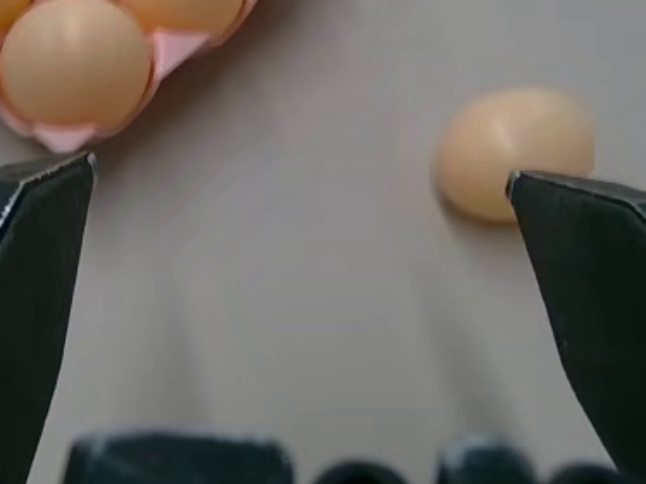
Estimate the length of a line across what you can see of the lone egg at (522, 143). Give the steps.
Actual span ≈ 4.9 cm
Edge pixels: (441, 196), (581, 105)
Apparent span = √((581 − 441)² + (196 − 105)²) = 167 px
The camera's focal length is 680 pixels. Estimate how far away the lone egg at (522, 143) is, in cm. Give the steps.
Depth = focal length × actual span ÷ apparent span = 680 × 4.9 ÷ 167 = 20.0 cm
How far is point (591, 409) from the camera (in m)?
0.083
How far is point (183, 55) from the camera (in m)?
0.195
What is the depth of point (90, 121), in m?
0.181
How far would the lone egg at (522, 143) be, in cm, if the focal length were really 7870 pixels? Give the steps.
Depth = focal length × actual span ÷ apparent span = 7870 × 4.9 ÷ 167 = 230.9 cm
